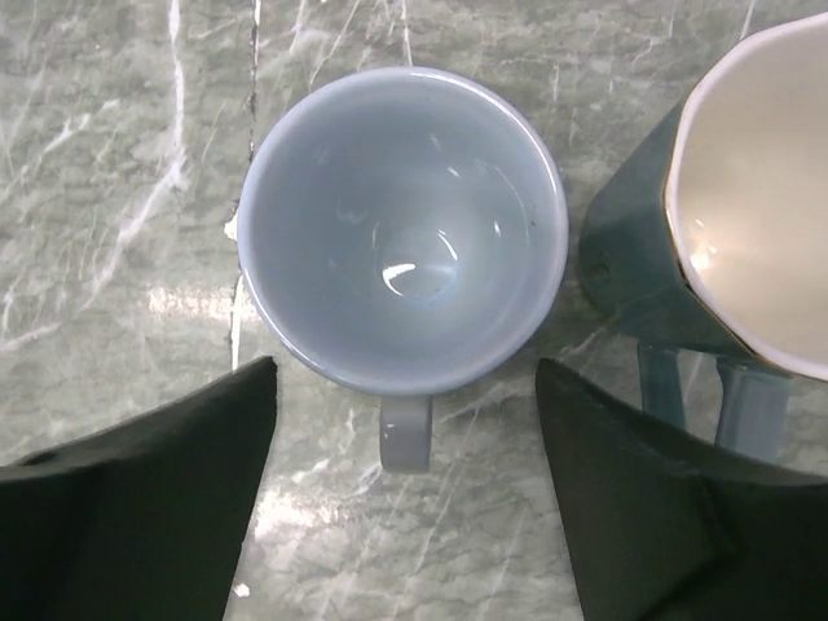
So the gripper opens to 3 cm. Is the handle near (404, 414) too wide for it?
a) No
b) Yes
Answer: a) No
In the wrist camera image, does the mug near (703, 249) need to be moved right or left to be at the handle near (404, 414)?
a) left
b) right
Answer: a) left
To get to the handle near (404, 414), what vertical direction in the photo does the mug near (703, 249) need to move in?
a) up
b) down
Answer: b) down
